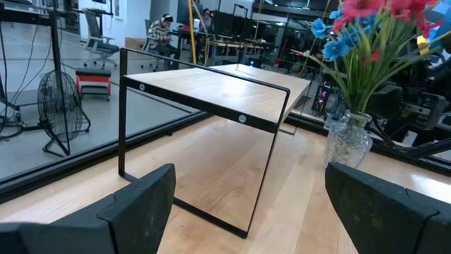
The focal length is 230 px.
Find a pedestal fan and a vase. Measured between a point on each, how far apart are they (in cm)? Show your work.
Pedestal fan: at (61, 113), depth ≈ 164.1 cm
Vase: at (349, 141), depth ≈ 40.3 cm
Difference across the image ≈ 142.9 cm
Depth difference = 164.1 - 40.3 = 123.8 cm
Distance = sqrt(difference across the image^2 + depth difference^2) = sqrt(142.9^2 + 123.8^2) = 189.1 cm
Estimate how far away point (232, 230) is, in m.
0.28
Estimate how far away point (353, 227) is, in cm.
8.6
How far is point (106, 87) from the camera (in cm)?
276.9
